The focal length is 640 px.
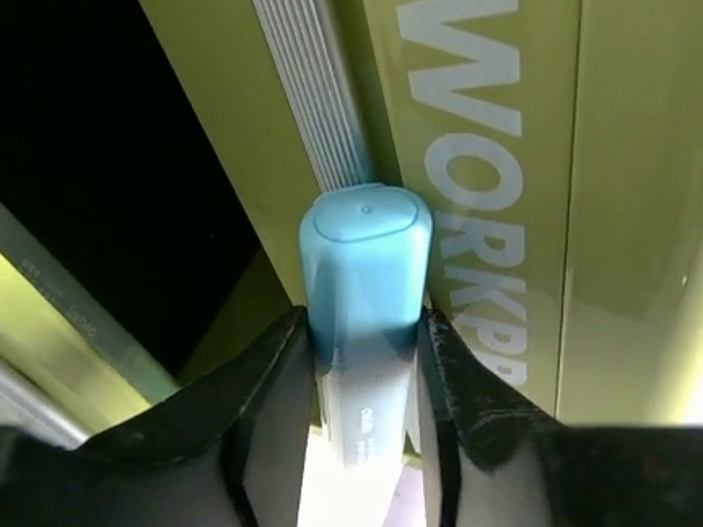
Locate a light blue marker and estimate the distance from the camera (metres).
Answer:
[363, 278], 0.120 metres

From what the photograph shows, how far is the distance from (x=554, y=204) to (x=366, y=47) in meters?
0.040

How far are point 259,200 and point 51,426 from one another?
0.229ft

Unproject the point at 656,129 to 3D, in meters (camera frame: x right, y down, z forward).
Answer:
(0.042, -0.018, 0.085)

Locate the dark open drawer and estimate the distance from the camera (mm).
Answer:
(43, 98), 192 mm

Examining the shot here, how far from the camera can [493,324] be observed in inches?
5.62

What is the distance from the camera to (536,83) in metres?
0.087

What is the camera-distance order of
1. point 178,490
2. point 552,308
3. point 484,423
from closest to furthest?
1. point 178,490
2. point 484,423
3. point 552,308

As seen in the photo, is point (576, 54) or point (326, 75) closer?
point (576, 54)

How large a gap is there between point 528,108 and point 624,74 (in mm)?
15

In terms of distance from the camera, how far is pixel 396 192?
0.118 m

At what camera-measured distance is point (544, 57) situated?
8.3 centimetres

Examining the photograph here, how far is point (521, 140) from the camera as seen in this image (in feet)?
0.317

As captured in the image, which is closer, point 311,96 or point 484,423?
point 484,423

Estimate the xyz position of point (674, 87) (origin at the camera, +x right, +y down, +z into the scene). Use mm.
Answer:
(41, -23, 79)

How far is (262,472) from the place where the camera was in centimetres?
9.2

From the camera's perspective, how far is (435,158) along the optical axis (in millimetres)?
107

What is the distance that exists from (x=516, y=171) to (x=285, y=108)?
0.046m

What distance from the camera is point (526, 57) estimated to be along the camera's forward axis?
84mm
